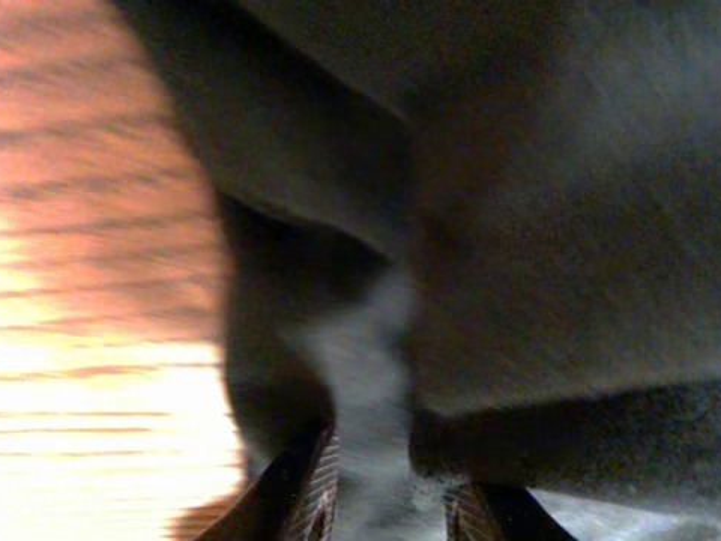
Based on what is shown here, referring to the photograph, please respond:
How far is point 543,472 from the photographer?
9.1 centimetres

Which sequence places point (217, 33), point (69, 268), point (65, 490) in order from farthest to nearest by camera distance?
point (65, 490), point (69, 268), point (217, 33)

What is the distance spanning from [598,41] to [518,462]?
0.072m

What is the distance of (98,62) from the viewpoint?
0.218ft

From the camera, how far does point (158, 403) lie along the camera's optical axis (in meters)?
0.099

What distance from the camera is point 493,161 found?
0.068 meters

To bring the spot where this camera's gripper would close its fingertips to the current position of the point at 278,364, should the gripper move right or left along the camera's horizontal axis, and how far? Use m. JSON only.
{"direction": "left", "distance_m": 0.020}

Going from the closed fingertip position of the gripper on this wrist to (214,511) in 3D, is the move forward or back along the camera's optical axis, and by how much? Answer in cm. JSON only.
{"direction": "forward", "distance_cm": 2.3}

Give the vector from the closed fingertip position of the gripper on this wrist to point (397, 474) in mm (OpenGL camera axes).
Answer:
(2, -8, -6)

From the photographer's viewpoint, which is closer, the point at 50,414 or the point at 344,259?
the point at 344,259

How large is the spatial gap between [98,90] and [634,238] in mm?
81

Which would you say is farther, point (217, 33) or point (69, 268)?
point (69, 268)

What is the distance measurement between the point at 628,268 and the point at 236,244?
63 millimetres

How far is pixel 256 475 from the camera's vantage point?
0.363ft

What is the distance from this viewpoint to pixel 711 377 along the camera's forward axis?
8.4cm

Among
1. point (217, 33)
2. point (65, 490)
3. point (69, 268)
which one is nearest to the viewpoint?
point (217, 33)

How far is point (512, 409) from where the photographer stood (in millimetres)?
86

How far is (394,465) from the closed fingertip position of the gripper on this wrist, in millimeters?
7

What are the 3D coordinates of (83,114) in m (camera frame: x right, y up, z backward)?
(-0.038, 0.021, -0.070)

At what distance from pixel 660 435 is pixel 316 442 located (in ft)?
0.215

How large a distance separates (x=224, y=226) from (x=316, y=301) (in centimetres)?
1.8

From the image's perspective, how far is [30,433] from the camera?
102 mm

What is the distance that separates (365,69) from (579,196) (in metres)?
0.036

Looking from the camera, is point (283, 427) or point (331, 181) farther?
point (283, 427)

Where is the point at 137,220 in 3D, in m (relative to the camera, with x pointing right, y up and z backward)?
(-0.035, 0.008, -0.078)

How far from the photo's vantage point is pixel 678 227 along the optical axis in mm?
73

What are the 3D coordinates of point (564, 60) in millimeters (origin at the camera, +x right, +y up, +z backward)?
(26, 26, -60)
